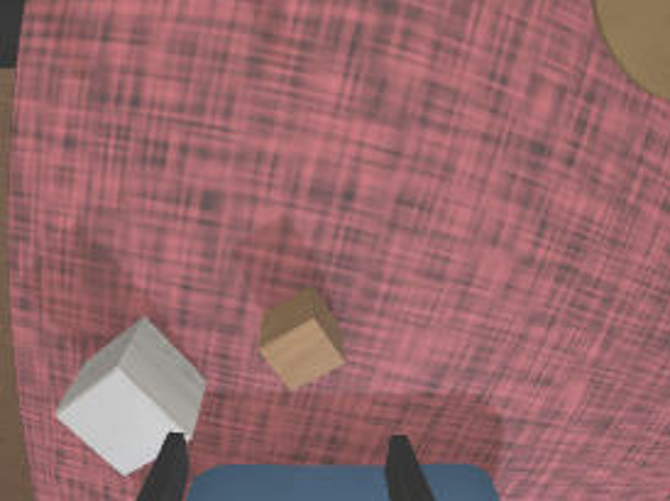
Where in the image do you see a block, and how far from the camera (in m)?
(301, 338), 0.196 m

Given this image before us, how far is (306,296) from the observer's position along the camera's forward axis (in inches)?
8.44

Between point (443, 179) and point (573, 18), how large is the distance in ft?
0.32

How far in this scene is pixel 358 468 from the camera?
26.2cm

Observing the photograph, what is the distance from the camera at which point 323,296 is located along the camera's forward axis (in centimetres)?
22.5

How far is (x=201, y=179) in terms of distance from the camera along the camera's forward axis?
0.20m

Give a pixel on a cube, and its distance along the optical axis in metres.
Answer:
[133, 397], 0.183 metres

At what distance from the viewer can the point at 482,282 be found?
22.8cm

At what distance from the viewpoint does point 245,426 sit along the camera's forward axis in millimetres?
249

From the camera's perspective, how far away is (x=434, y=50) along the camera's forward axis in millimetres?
190

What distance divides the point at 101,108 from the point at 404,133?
12.7 centimetres

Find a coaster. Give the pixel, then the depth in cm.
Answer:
(658, 6), 18.0 cm

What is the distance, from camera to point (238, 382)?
23.8 centimetres

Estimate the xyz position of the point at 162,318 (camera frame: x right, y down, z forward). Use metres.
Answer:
(-0.082, 0.032, 0.223)

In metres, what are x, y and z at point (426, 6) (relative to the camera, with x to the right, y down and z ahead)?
(0.039, -0.100, 0.183)
